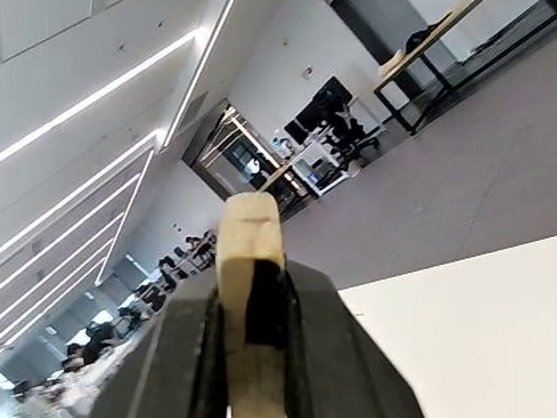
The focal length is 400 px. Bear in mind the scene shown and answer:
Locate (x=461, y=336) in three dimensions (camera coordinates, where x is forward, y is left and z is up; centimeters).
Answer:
(41.8, -19.1, -13.2)

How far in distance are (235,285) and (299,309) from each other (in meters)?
0.013

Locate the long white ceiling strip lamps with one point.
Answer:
(68, 115)

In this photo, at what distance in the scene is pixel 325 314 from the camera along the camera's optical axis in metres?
0.072

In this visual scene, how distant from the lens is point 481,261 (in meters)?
0.491

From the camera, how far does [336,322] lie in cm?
7.0

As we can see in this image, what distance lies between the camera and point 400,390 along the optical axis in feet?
0.200

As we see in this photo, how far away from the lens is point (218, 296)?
3.07 inches

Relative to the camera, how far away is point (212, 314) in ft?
0.246

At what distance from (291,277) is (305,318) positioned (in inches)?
0.48

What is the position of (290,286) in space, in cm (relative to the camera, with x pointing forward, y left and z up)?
(8.0, -0.2, -1.6)

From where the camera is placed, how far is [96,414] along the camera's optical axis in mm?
58

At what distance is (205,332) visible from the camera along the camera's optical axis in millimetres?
70
